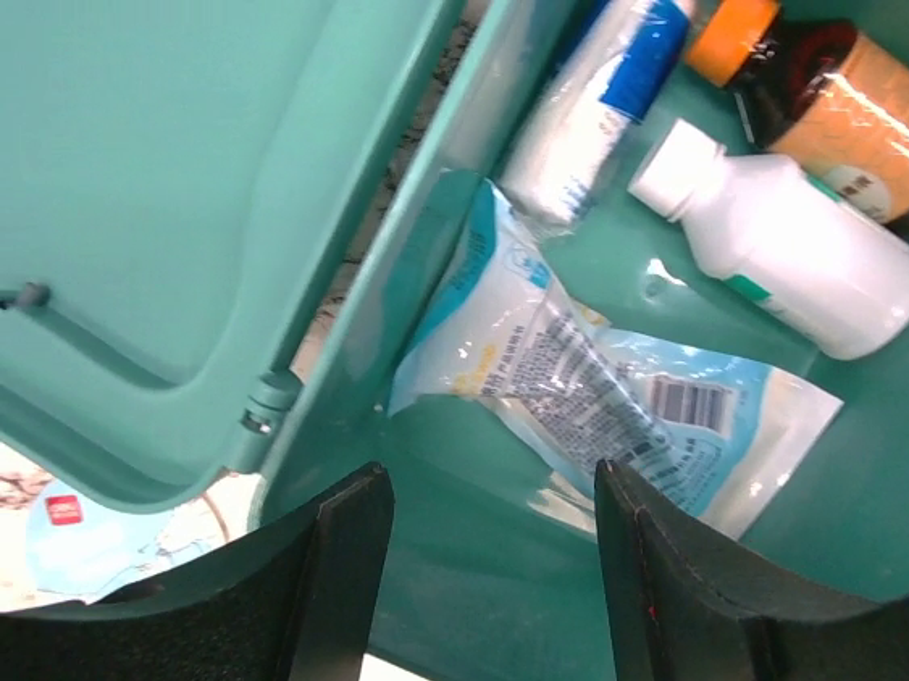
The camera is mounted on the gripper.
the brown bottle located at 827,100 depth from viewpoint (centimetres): 19
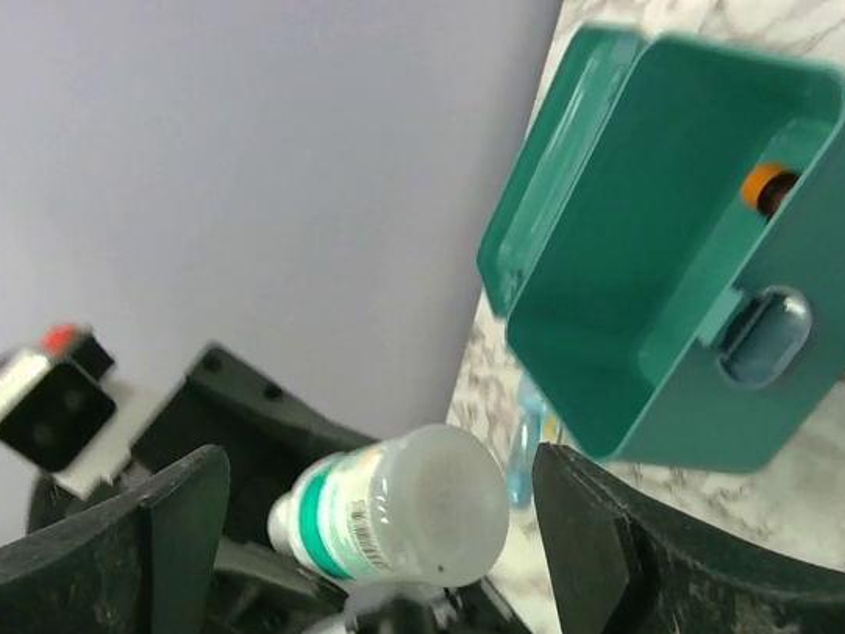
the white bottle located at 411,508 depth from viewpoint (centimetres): 16
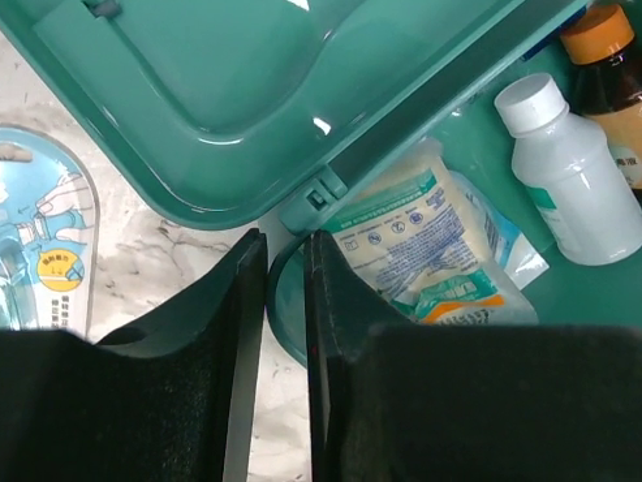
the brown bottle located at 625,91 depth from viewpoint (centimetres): 24
